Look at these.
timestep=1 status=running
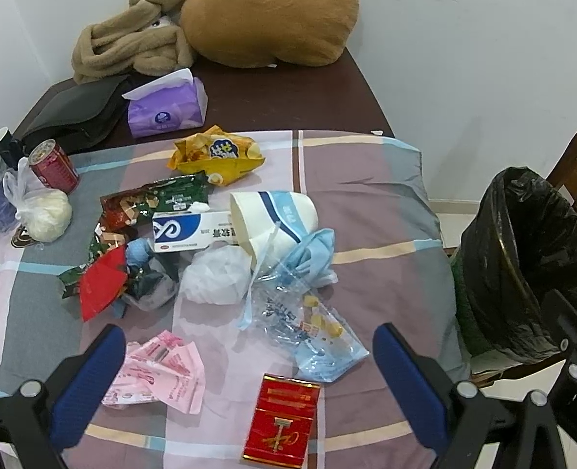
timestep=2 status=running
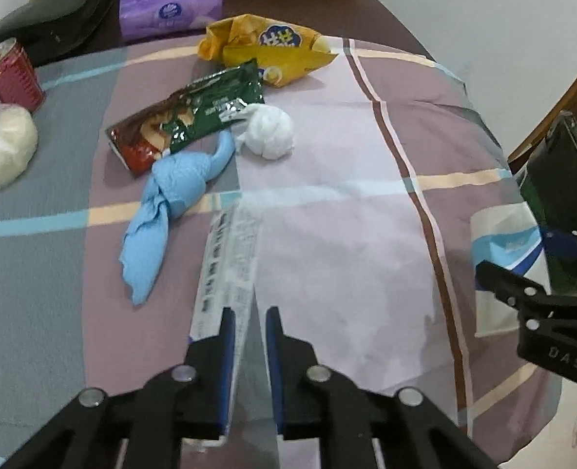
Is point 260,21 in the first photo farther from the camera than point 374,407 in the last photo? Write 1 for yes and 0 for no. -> 1
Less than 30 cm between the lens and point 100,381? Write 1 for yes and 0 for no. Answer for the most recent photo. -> 1
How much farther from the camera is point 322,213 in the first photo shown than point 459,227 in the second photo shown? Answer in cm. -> 14.0 cm.
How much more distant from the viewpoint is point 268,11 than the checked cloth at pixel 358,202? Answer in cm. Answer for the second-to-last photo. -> 9.9 cm.
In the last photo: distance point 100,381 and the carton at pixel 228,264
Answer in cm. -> 12.2 cm.
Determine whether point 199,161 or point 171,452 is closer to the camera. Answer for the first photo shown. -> Point 171,452.
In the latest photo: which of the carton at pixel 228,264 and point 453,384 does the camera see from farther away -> Point 453,384.
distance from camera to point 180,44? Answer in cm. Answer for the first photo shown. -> 57.8 cm.
